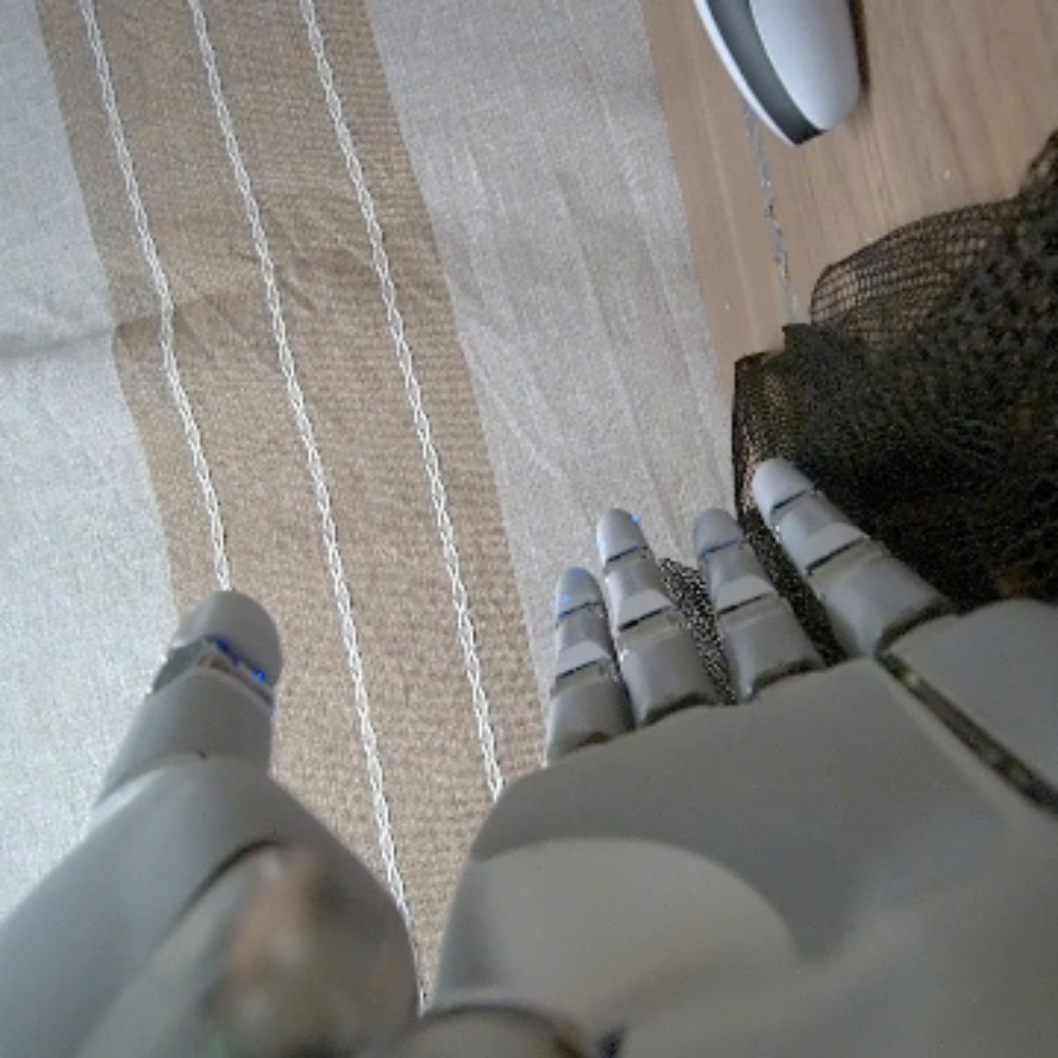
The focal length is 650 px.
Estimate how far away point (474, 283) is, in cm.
60.8
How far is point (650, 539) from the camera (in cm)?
58.7
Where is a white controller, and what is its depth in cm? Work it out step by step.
Position in the image: (783, 54)
Opposite edges: (727, 73), (859, 73)
Size in the image = 859 - 727 = 132 px
True size ≈ 3.9 cm
Distance from the camera = focal length * true size / size in the image = 650 * 3.9 / 132 = 19.2 cm
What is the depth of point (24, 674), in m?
0.631
